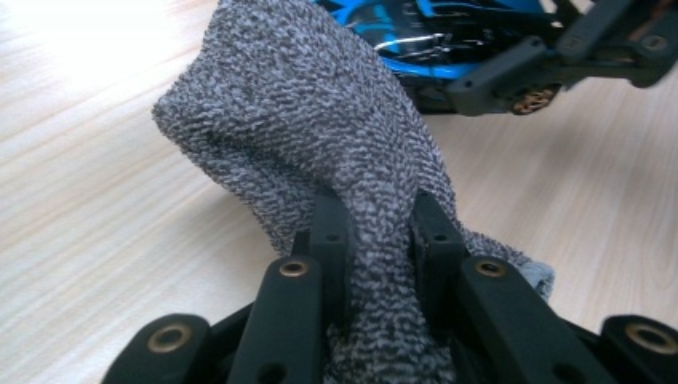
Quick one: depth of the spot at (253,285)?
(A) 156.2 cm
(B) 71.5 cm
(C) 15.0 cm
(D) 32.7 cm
(C) 15.0 cm
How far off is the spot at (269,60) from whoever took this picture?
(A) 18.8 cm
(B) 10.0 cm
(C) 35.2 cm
(B) 10.0 cm
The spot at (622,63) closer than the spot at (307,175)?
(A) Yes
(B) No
(B) No
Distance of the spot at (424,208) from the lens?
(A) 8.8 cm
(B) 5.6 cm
(A) 8.8 cm
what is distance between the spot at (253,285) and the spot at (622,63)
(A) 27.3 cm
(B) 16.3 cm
(B) 16.3 cm
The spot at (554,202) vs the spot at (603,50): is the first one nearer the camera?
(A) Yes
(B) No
(B) No
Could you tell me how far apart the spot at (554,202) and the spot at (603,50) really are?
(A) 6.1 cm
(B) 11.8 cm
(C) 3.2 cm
(B) 11.8 cm
